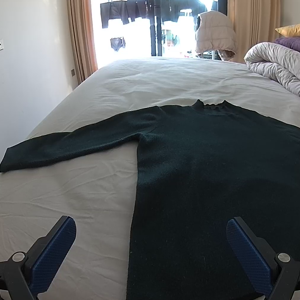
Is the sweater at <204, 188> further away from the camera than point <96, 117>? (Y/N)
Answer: N
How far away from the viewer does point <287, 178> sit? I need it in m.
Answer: 0.32 metres
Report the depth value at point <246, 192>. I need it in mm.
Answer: 299 millimetres
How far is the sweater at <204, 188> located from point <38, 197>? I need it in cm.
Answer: 31 centimetres
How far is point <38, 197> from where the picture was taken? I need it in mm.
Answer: 293 millimetres
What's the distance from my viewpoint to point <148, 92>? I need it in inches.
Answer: 28 inches
